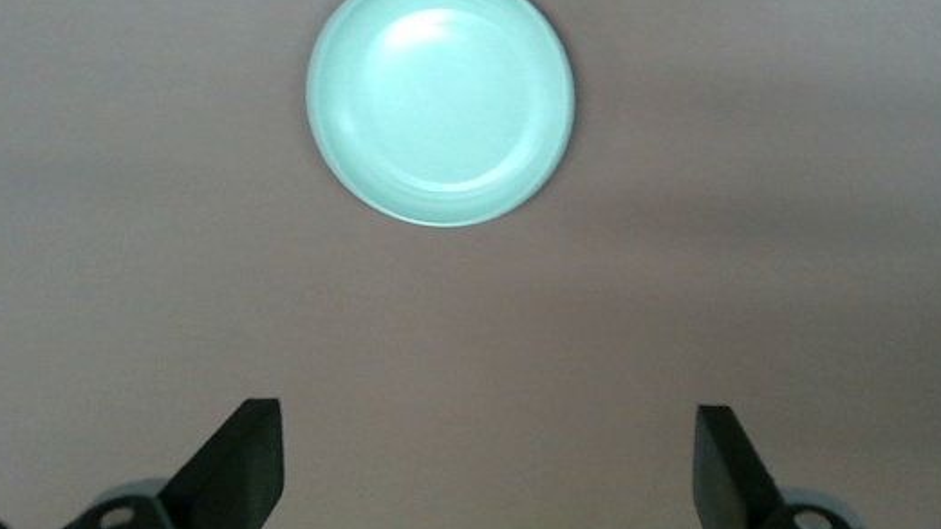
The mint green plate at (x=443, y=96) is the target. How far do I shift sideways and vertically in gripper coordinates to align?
left by 0.063m, up by 0.090m
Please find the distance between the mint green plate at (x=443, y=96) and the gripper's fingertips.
about 0.416m
